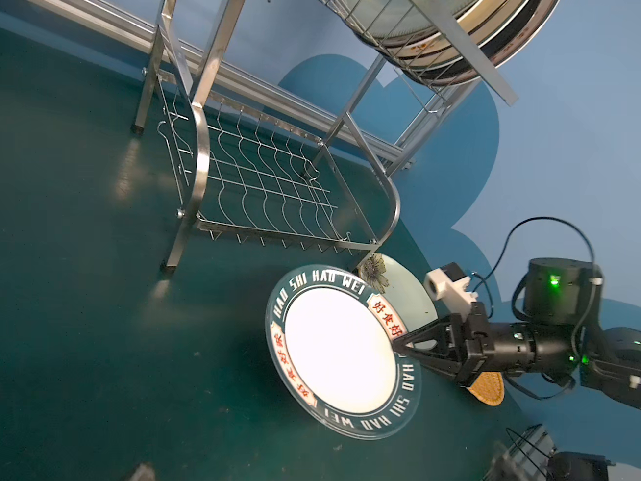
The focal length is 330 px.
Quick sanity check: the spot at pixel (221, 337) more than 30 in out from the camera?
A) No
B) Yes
A
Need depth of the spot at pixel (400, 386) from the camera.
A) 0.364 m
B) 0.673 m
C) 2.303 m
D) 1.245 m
A
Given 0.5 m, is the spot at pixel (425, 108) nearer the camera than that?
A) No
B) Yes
A
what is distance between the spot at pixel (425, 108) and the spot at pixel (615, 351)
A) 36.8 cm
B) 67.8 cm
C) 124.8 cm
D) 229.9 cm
B
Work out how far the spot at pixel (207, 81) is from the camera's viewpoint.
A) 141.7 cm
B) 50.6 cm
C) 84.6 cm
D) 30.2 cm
D
